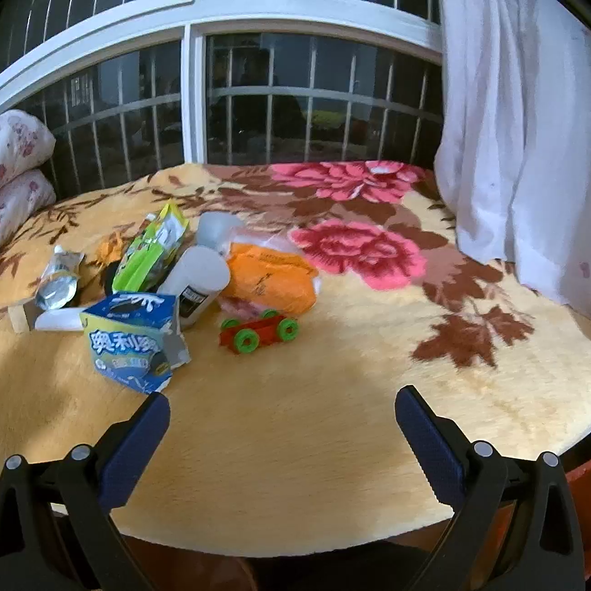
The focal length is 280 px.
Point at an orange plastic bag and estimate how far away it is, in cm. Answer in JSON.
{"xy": [276, 280], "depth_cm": 26.3}
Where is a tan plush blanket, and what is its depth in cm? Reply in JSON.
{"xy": [283, 452], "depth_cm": 16.1}
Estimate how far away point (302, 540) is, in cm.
12.5
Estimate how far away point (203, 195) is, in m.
0.49
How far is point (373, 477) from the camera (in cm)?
14.7
